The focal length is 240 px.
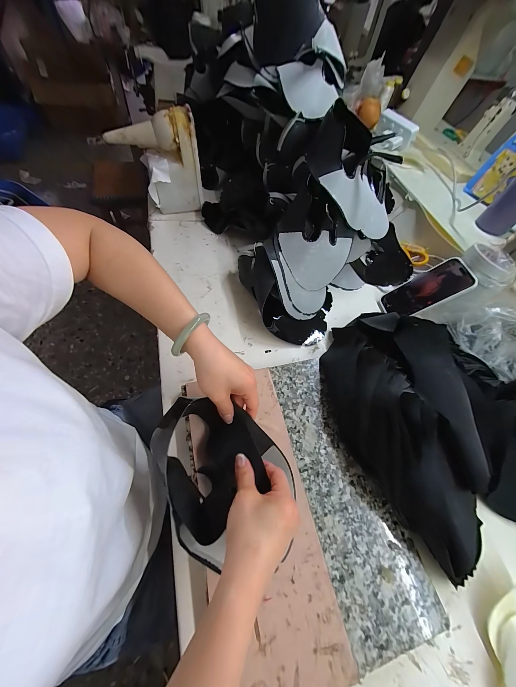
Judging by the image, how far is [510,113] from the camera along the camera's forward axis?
75.2cm

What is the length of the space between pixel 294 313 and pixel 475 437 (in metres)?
0.34

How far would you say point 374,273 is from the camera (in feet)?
1.99

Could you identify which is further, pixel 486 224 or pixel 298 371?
pixel 486 224

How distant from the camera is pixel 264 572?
0.692 feet

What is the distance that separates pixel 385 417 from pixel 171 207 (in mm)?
700

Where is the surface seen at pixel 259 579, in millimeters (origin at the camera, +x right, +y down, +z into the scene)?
(1, 204, 206)

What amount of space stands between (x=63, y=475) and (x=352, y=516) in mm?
351

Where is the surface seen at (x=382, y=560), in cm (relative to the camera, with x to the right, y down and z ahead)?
(16.5, 28.7, 31.5)

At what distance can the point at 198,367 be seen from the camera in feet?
0.95

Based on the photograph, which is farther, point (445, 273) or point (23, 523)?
point (445, 273)

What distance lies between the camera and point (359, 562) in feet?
1.02

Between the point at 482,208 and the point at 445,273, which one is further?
the point at 482,208

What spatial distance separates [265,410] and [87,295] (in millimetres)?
1362

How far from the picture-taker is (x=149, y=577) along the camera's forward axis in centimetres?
36.9

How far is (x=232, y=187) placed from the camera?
69.2cm

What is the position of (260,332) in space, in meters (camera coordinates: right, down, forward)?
(0.005, -0.022, 0.500)

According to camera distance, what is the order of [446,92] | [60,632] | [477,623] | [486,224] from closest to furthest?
[60,632] < [477,623] < [486,224] < [446,92]

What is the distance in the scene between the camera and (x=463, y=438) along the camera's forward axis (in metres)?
0.33

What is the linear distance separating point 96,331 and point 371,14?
8.401 ft

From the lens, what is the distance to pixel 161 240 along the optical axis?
606mm

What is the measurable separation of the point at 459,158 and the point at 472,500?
110.5 centimetres

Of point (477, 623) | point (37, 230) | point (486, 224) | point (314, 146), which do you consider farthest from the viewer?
point (486, 224)
